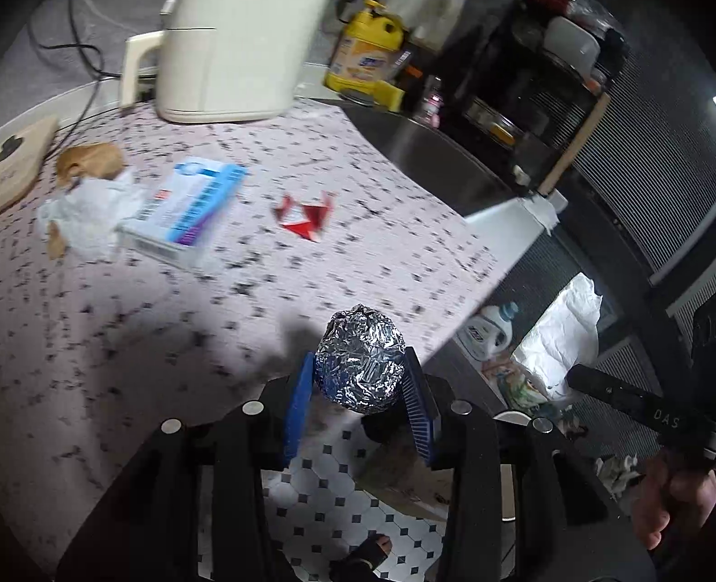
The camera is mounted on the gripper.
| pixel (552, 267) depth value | 74 cm |
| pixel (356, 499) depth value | 86 cm |
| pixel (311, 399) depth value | 15 cm |
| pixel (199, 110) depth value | 25 cm |
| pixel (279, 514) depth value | 73 cm |
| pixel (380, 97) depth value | 55 cm |
